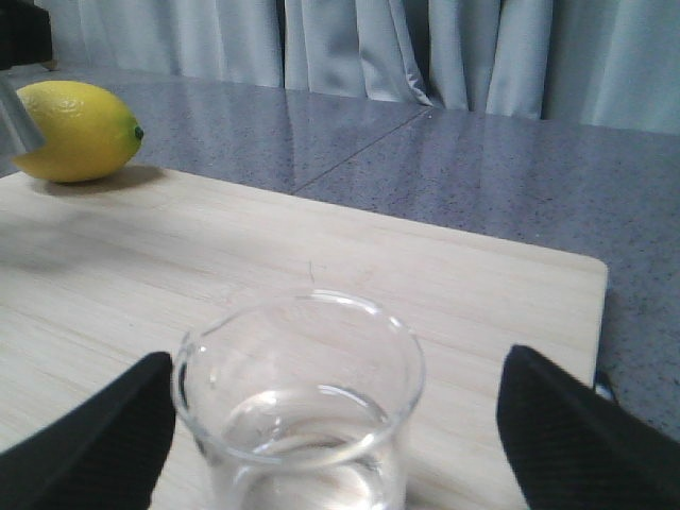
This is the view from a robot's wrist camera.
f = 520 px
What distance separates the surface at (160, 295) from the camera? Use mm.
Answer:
229 mm
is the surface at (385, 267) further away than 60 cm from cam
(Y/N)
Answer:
N
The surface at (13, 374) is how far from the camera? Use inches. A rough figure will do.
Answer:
7 in
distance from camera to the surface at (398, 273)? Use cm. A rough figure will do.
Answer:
24 cm
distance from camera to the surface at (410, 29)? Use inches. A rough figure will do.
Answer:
22 in
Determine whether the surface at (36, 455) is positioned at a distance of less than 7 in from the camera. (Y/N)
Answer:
Y
